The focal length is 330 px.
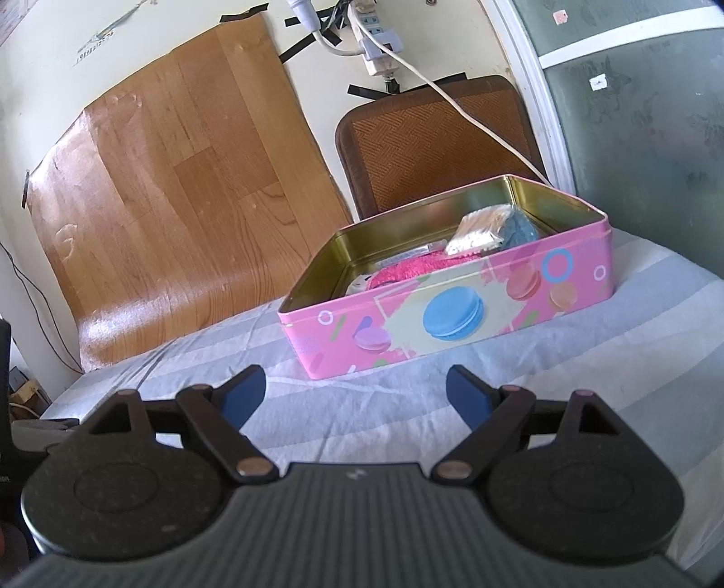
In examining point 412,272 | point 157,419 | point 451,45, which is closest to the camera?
point 157,419

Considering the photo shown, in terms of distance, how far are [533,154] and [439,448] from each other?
57.9cm

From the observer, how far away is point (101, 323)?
2.142ft

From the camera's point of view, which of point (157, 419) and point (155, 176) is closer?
point (157, 419)

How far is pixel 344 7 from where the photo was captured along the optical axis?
1.384 feet

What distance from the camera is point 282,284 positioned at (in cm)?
62.8

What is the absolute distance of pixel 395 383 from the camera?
254 mm

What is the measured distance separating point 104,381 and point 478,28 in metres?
1.006

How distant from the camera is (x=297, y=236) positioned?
1.997 ft

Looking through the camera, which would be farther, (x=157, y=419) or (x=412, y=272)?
(x=412, y=272)

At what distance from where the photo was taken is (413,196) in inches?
22.19

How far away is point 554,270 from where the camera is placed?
223mm

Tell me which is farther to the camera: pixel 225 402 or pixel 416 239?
pixel 416 239

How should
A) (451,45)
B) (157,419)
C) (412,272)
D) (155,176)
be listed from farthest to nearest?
(155,176) → (451,45) → (412,272) → (157,419)

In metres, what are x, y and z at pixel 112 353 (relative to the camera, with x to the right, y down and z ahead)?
(-0.573, 0.145, 0.638)

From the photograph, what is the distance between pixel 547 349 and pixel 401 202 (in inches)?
16.20

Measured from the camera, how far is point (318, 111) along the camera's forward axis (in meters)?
0.526

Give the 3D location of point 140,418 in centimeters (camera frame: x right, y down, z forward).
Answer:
(-5.4, 3.2, 6.8)

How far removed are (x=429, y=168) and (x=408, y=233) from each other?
0.417ft

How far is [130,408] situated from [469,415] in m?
0.105

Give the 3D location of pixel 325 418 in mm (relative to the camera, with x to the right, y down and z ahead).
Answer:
(-23, 98, 248)

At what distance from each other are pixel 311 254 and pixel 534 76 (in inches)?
20.89

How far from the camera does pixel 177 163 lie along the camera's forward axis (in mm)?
536
